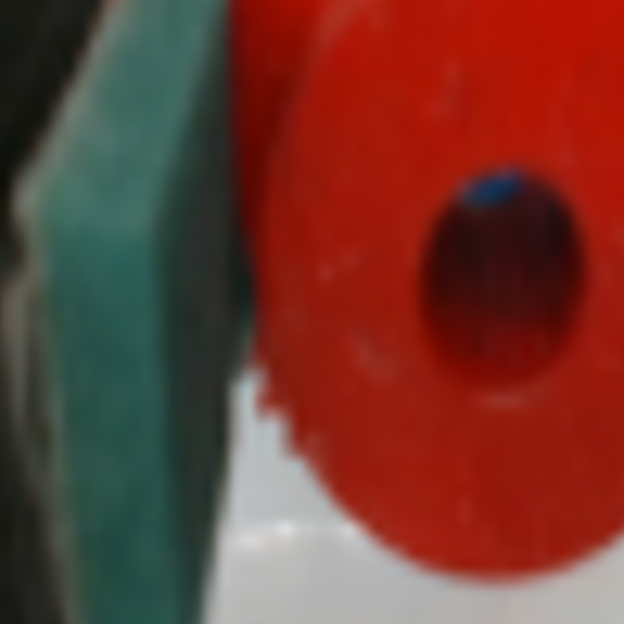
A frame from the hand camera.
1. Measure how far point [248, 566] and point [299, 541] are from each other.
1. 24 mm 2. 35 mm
1.
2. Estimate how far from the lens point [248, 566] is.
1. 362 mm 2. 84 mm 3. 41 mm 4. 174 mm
1.
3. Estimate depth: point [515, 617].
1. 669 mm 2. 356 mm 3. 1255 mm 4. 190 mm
2.
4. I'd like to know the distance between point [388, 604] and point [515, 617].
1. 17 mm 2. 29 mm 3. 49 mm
3.
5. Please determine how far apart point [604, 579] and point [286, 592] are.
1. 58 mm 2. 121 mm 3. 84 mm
2.
